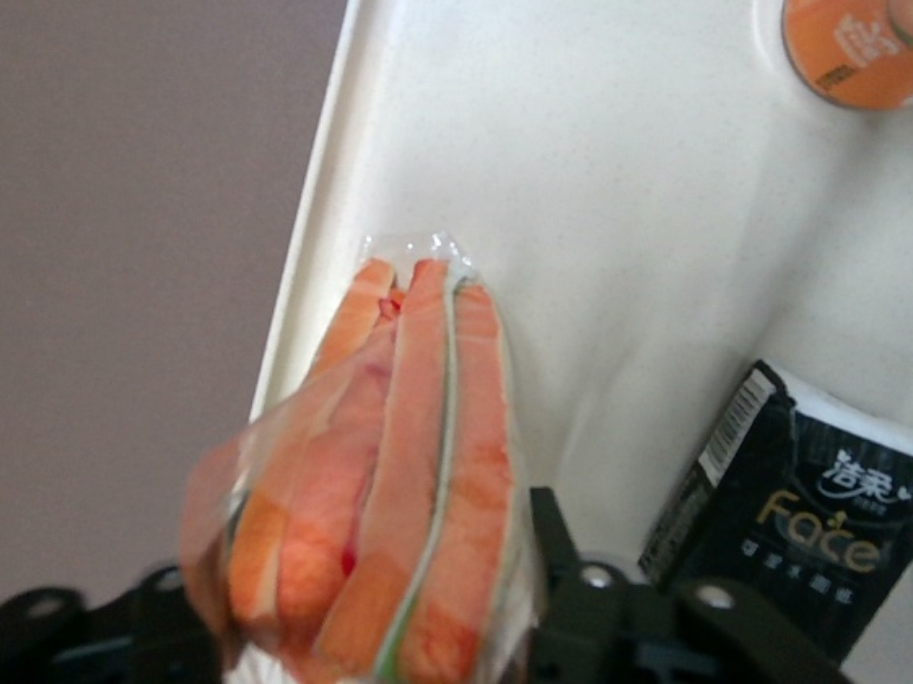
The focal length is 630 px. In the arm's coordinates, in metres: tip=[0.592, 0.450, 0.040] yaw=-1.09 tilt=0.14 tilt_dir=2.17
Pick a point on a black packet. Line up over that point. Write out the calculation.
Black packet: pixel (796, 507)
Going straight down, the gripper lands at: (433, 444)
Offset right in the picture ≈ 0.096 m
Offset up in the picture ≈ -0.003 m
Picture right, in the arm's axes = (cos(yaw), sin(yaw)) = (cos(-1.09), sin(-1.09)) = (0.462, -0.887)
Picture up, in the arm's axes = (-sin(yaw), cos(yaw)) = (0.887, 0.462)
Move = offset right · picture right + offset up · picture up = 0.096 · (0.462, -0.887) + (-0.003) · (0.887, 0.462) = (0.042, -0.087) m
New position = tip + move = (0.592, 0.450) + (0.042, -0.087) = (0.634, 0.363) m
Length of the move = √(0.042² + (-0.087)²) = 0.097 m
Lined up to begin with (within 0.02 m)? 0.097 ≥ 0.02, so no
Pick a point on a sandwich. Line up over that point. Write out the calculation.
Sandwich: pixel (381, 489)
Going straight down, the gripper lands at: (433, 444)
Offset right in the picture ≈ 0.005 m (as if seen from straight overhead; perspective puts the point's pixel left of the landing spot)
Offset up in the picture ≈ 0.025 m (as if seen from straight overhead; perspective puts the point's pixel below the landing spot)
Picture right, in the arm's axes = (cos(yaw), sin(yaw)) = (cos(-1.09), sin(-1.09)) = (0.462, -0.887)
Picture up, in the arm's axes = (-sin(yaw), cos(yaw)) = (0.887, 0.462)
Move = offset right · picture right + offset up · picture up = 0.005 · (0.462, -0.887) + 0.025 · (0.887, 0.462) = (0.024, 0.007) m
New position = tip + move = (0.592, 0.450) + (0.024, 0.007) = (0.616, 0.457) m
Length of the move = √(0.024² + 0.007²) = 0.025 m
Lined up to begin with (within 0.02 m)? 0.025 ≥ 0.02, so no
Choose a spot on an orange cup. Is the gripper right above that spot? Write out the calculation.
Orange cup: pixel (876, 0)
Going straight down, the gripper lands at: (433, 444)
Offset right in the picture ≈ 0.100 m
Offset up in the picture ≈ 0.114 m
Picture right, in the arm's axes = (cos(yaw), sin(yaw)) = (cos(-1.09), sin(-1.09)) = (0.462, -0.887)
Picture up, in the arm's axes = (-sin(yaw), cos(yaw)) = (0.887, 0.462)
Move = offset right · picture right + offset up · picture up = 0.100 · (0.462, -0.887) + 0.114 · (0.887, 0.462) = (0.147, -0.036) m
New position = tip + move = (0.592, 0.450) + (0.147, -0.036) = (0.739, 0.414) m
Length of the move = √(0.147² + (-0.036)²) = 0.151 m
Lined up (within 0.02 m)? 0.151 ≥ 0.02, so no
